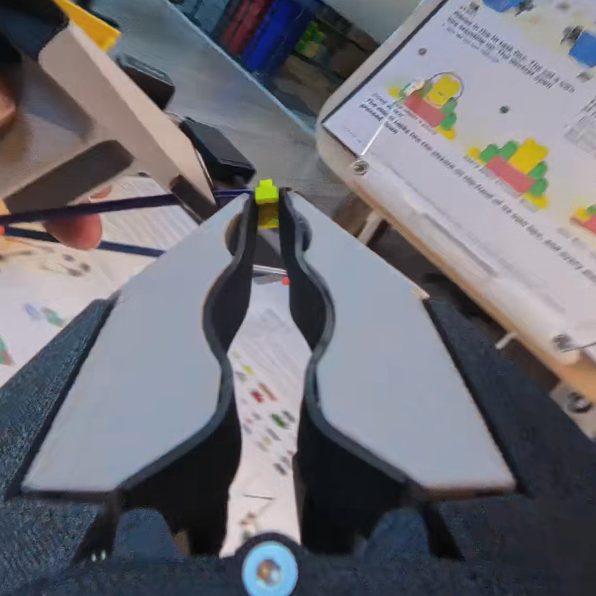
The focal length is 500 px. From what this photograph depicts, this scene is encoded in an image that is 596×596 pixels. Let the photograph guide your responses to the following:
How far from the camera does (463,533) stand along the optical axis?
0.06 m

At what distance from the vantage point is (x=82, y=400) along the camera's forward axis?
75 millimetres

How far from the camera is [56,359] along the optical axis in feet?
0.27

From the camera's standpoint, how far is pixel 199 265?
0.10 meters

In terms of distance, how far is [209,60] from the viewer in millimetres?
4244

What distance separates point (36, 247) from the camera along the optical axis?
352 mm

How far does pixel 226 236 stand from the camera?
112mm

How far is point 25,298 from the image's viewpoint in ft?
1.03
